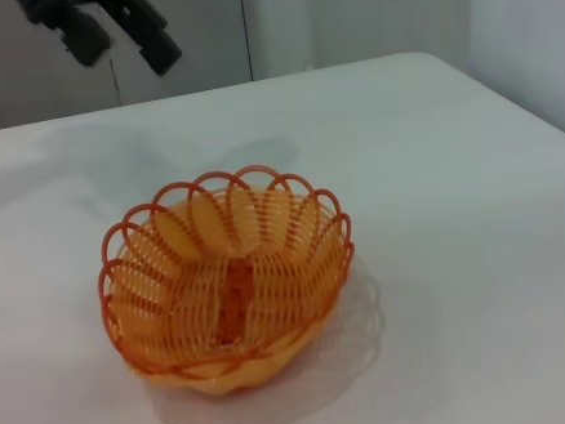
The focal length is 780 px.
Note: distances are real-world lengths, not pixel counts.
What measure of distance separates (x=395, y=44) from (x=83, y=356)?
90.6 cm

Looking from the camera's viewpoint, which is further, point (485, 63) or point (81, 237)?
point (485, 63)

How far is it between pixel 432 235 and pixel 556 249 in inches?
3.22

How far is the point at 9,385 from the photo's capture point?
436 millimetres

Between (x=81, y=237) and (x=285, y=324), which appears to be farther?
(x=81, y=237)

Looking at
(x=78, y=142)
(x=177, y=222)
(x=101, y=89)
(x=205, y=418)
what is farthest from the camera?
(x=101, y=89)

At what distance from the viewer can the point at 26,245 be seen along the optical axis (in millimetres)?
562

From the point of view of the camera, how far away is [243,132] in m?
0.707

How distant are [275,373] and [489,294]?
14.8 centimetres

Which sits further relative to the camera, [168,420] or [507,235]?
[507,235]

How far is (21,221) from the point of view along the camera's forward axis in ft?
1.943

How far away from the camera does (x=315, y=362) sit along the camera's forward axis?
432 millimetres

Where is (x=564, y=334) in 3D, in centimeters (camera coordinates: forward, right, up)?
(43.6, 15.9, -6.9)

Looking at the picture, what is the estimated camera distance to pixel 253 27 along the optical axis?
2.019 metres

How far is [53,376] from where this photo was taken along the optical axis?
439 mm

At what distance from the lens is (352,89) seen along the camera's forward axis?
0.781 m

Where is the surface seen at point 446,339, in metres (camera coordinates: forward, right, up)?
(0.441, 0.093, -0.072)

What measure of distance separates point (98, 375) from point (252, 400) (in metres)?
0.089

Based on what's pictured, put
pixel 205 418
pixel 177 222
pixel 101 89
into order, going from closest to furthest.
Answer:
pixel 205 418 → pixel 177 222 → pixel 101 89

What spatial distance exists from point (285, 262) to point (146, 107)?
331mm

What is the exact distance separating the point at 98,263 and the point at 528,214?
0.988ft

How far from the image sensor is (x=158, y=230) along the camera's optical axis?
0.499 meters

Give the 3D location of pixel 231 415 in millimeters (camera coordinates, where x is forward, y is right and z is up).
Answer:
(403, -26, -104)
